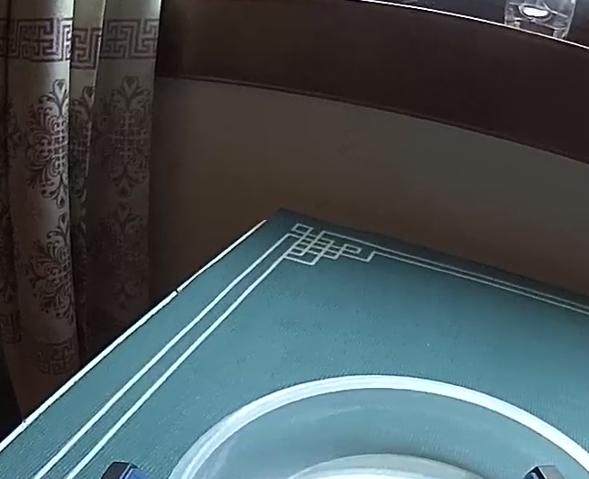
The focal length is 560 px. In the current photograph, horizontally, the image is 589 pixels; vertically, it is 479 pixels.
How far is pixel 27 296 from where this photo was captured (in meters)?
0.637

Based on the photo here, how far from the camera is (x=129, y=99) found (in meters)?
0.619

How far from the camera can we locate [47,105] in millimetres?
544

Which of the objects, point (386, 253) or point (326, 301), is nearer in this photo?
point (326, 301)

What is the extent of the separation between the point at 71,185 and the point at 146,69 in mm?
162

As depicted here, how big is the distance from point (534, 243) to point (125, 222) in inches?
18.80

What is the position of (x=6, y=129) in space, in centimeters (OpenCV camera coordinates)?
(-35.2, -14.5, 60.8)

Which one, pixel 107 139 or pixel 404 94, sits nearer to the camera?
pixel 404 94

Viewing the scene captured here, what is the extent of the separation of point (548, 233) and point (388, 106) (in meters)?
0.207

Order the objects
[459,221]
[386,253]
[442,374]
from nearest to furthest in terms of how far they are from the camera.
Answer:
[442,374] < [386,253] < [459,221]

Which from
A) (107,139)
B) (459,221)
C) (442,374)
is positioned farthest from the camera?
(107,139)

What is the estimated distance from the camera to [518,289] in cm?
47.0

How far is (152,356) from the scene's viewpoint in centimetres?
33.2

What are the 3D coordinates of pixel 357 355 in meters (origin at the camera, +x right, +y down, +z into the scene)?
(0.042, 0.076, 0.357)

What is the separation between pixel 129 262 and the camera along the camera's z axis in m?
0.692

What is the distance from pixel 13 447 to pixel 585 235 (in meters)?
0.521

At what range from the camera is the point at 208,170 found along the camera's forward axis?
65.7 cm

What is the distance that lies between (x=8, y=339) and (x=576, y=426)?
70.1cm

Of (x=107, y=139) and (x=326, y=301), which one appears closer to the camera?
(x=326, y=301)

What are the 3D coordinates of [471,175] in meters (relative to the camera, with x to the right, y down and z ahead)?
(0.176, -0.067, 0.535)

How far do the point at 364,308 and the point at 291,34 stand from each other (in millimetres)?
317

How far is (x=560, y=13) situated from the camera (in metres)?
0.484

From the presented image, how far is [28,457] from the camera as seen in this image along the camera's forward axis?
0.800 ft
